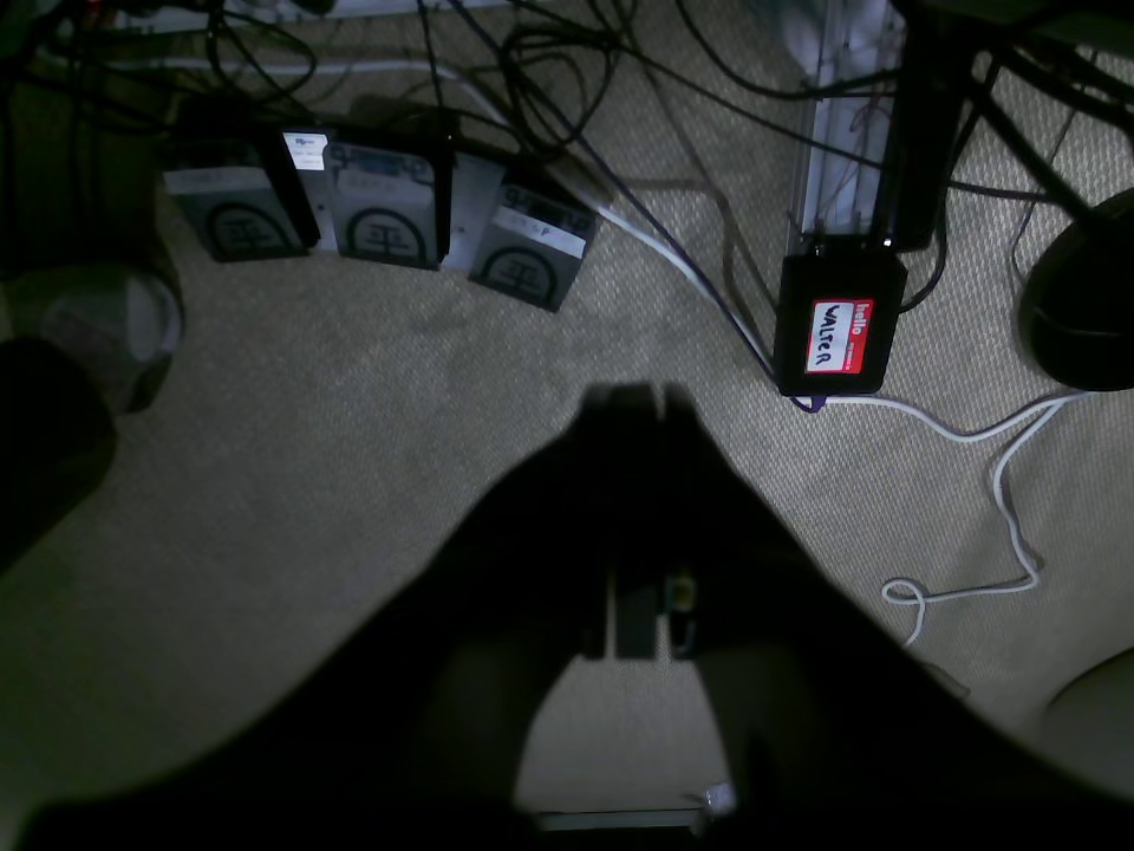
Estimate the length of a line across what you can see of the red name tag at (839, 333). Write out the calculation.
Actual span ≈ 7.0 cm
Edges: (834, 374), (844, 299)
Span in pixels = √((844 − 834)² + (374 − 299)²) = 76 px
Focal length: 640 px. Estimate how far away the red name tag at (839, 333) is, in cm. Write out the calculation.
Depth = focal length × actual span / span in pixels = 640 × 7.0 / 76 = 58.9 cm
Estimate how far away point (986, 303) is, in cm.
70.4
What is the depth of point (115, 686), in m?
1.109
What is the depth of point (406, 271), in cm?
64.1
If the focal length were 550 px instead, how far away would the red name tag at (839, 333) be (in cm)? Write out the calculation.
Depth = focal length × actual span / span in pixels = 550 × 7.0 / 76 = 50.7 cm
